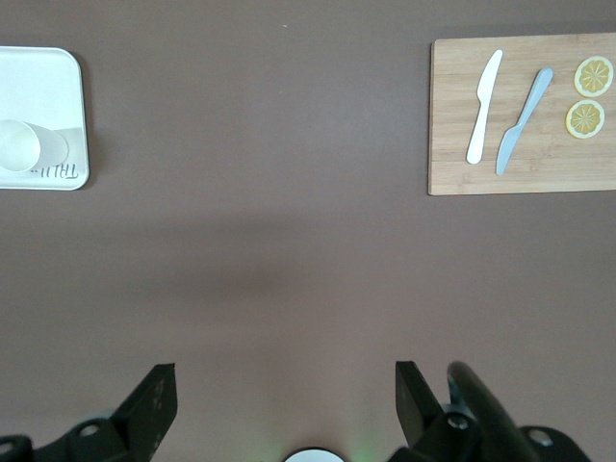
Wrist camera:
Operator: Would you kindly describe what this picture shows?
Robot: A plain brownish-grey surface is seen from above, with a cup on a white tray at the upper left and two knives beside two citrus slices on a wooden board at the upper right.
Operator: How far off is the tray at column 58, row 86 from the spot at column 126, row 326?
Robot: Approx. 41.8 cm
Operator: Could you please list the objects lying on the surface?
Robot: White tray, whitish cup, wooden board, two knives, two citrus slices.
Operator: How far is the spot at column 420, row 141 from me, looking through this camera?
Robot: Approx. 60.5 cm
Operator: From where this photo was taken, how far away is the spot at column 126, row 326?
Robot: Approx. 66.8 cm
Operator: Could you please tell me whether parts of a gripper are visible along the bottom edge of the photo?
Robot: Yes, dark gripper parts can be seen there.
